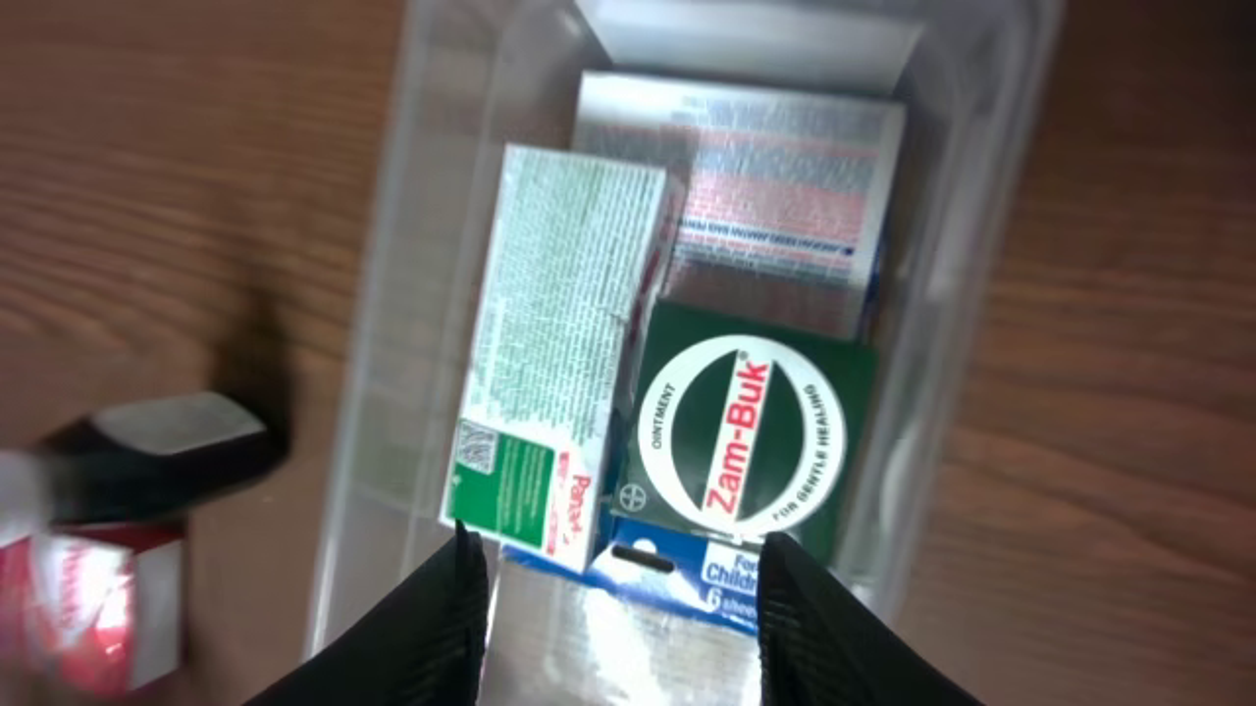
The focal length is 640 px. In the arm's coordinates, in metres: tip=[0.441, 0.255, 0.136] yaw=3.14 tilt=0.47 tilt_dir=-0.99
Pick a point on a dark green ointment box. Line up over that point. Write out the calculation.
Dark green ointment box: at (752, 389)
Where the gripper would land: (705, 462)
Error right in the image ≈ 0.012 m
Error up in the image ≈ 0.021 m
Image right, in the arm's axes = (cos(yaw), sin(yaw)) = (cos(3.14), sin(3.14)) = (-1.000, 0.002)
Image up, in the arm's axes = (-sin(yaw), cos(yaw)) = (-0.002, -1.000)
Move = error right × image right + error up × image up = 0.012 × (-1.000, 0.002) + 0.021 × (-0.002, -1.000) = (-0.012, -0.021) m
New position = tip + move = (0.441, 0.255) + (-0.012, -0.021) = (0.429, 0.234) m
Length of the move = √((-0.012)² + (-0.021)²) = 0.024 m
Already lined up (within 0.02 m)? 0.024 ≥ 0.02, so no
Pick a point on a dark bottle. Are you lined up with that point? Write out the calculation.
Dark bottle: at (150, 457)
Where the gripper would land: (705, 462)
Error right in the image ≈ -0.199 m
Error up in the image ≈ -0.010 m
Image right, in the arm's axes = (cos(yaw), sin(yaw)) = (cos(3.14), sin(3.14)) = (-1.000, 0.002)
Image up, in the arm's axes = (-sin(yaw), cos(yaw)) = (-0.002, -1.000)
Move = error right × image right + error up × image up = -0.199 × (-1.000, 0.002) + (-0.010) × (-0.002, -1.000) = (0.199, 0.010) m
New position = tip + move = (0.441, 0.255) + (0.199, 0.010) = (0.640, 0.265) m
Length of the move = √(0.199² + 0.010²) = 0.199 m
Lined up (within 0.02 m)? 0.199 ≥ 0.02, so no
